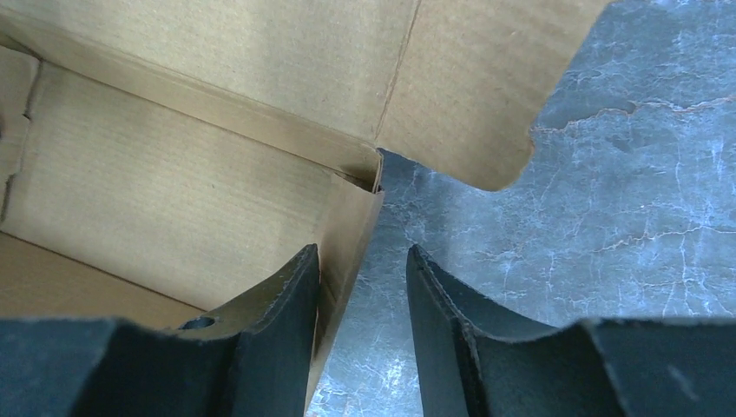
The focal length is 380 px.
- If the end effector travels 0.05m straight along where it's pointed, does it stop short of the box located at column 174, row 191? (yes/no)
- No
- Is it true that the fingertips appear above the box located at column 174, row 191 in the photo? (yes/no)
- No
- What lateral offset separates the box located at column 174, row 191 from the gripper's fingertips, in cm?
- Left by 9cm
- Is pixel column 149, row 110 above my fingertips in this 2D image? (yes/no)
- Yes
